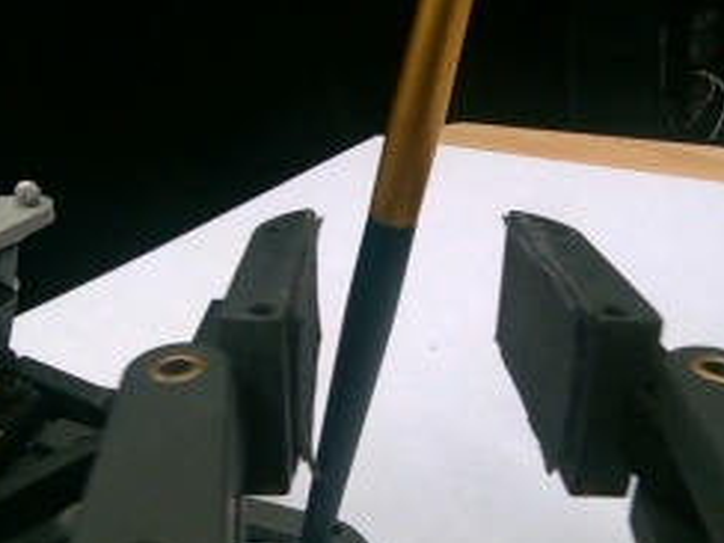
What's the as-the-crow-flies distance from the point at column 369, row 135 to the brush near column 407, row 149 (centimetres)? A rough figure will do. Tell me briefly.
Around 149 cm.
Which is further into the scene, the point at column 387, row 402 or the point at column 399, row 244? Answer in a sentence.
I think the point at column 387, row 402.
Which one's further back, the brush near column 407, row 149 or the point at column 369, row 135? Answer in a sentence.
I think the point at column 369, row 135.
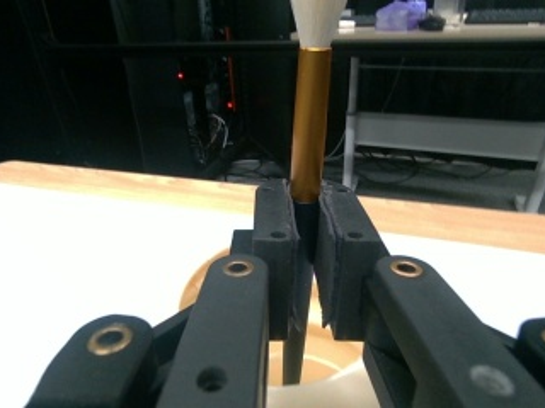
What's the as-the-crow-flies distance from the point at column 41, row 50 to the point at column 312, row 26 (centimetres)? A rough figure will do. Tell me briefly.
Around 151 cm.
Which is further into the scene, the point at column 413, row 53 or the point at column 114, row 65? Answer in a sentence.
I think the point at column 114, row 65.
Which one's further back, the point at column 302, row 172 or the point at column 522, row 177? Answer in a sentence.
I think the point at column 522, row 177.
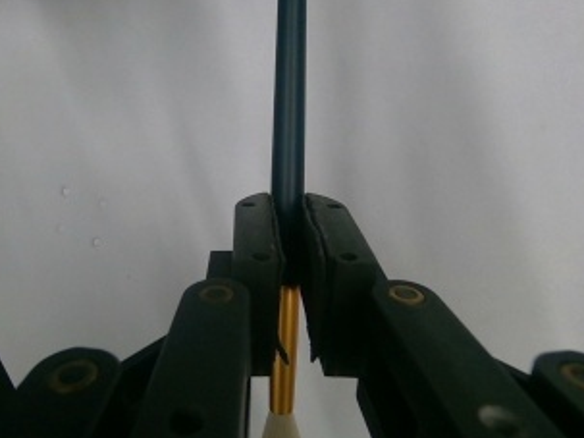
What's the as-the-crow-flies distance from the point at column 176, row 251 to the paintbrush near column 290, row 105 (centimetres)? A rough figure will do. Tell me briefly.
Around 8 cm.
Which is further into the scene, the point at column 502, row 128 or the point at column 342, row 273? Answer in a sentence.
I think the point at column 502, row 128.
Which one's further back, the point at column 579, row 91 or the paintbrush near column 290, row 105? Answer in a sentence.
I think the point at column 579, row 91.
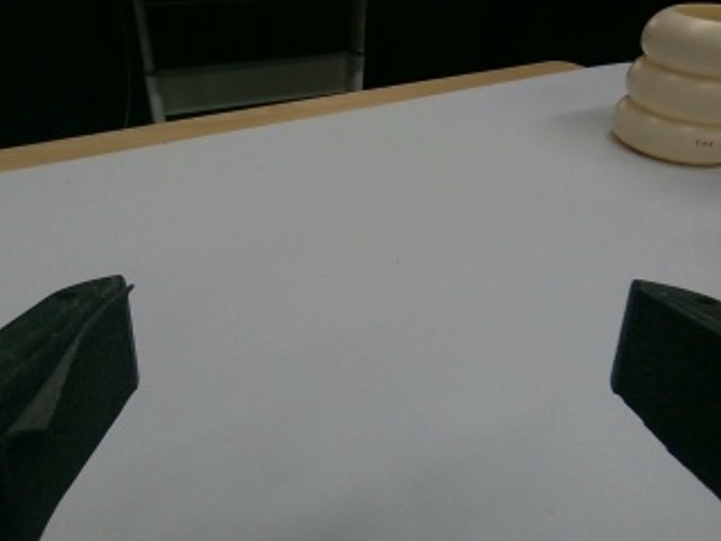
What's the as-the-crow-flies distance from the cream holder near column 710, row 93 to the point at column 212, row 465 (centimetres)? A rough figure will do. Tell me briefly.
Around 41 cm.
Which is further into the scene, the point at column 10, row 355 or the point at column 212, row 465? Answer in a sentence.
I think the point at column 212, row 465.
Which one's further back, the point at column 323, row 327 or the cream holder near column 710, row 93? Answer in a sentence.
I think the cream holder near column 710, row 93.
